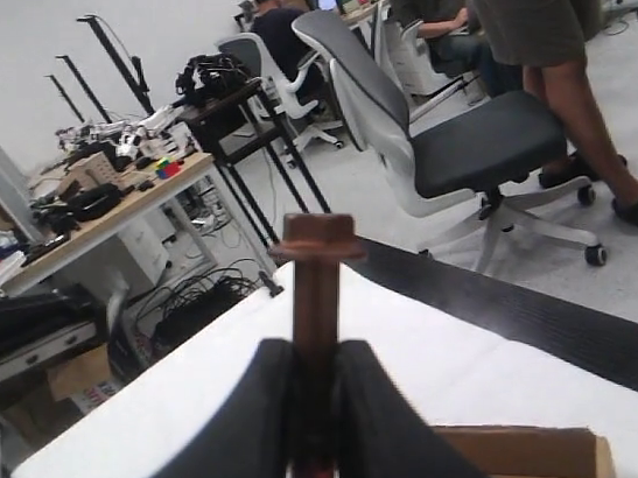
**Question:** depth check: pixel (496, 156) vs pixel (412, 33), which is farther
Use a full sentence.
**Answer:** Looking at pixel (496, 156) and pixel (412, 33), the one further back is pixel (412, 33).

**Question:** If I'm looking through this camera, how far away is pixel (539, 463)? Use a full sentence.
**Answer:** From where the picture was taken, pixel (539, 463) is about 0.39 m away.

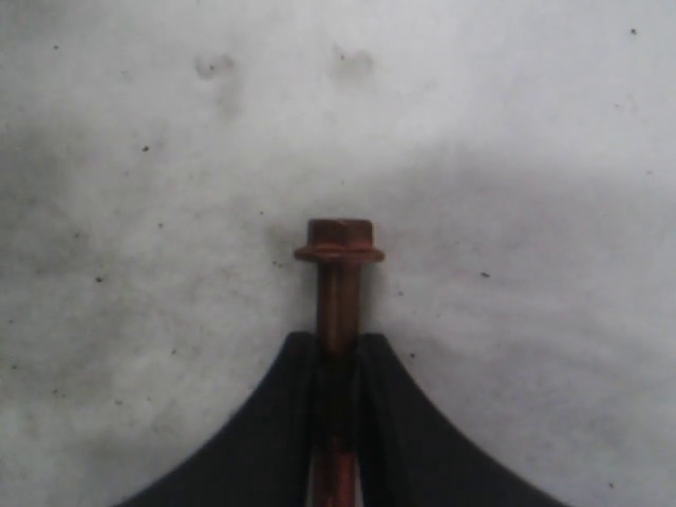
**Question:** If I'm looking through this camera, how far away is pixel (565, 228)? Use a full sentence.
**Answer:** From where the picture was taken, pixel (565, 228) is about 0.12 m away.

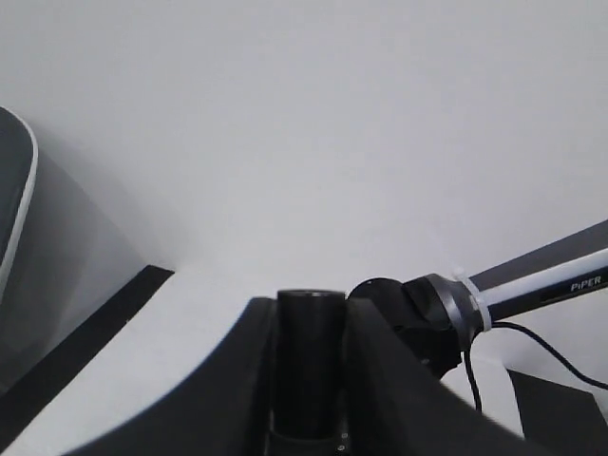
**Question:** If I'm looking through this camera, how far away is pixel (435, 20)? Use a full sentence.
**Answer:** From where the picture was taken, pixel (435, 20) is about 0.57 m away.

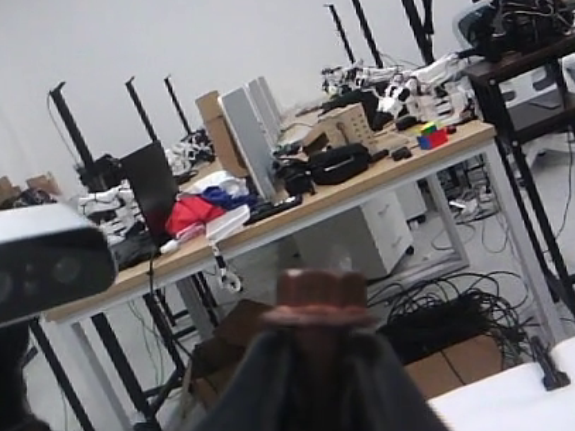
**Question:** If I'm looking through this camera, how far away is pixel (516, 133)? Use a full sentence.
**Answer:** From where the picture was taken, pixel (516, 133) is about 1.90 m away.

